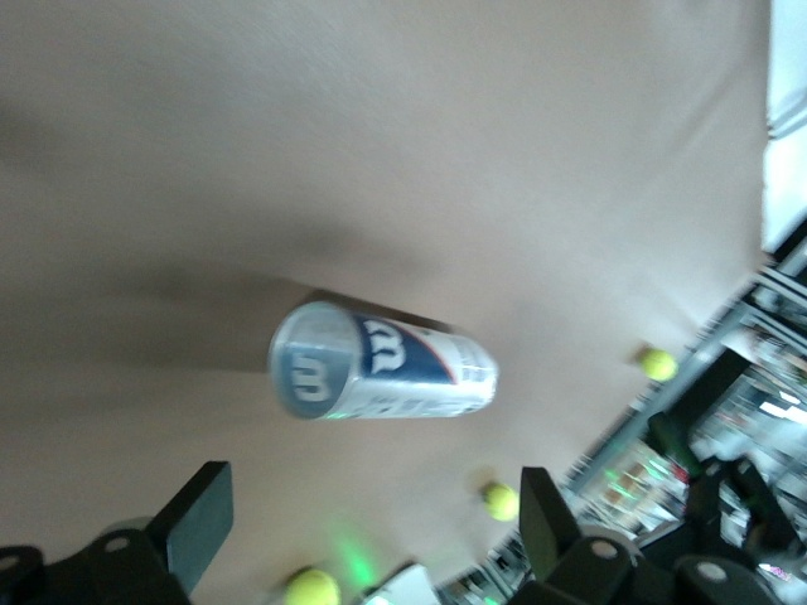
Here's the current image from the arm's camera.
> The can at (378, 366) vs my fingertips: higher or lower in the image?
higher
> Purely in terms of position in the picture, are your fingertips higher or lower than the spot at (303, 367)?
lower
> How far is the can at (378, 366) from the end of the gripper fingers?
13.3 centimetres
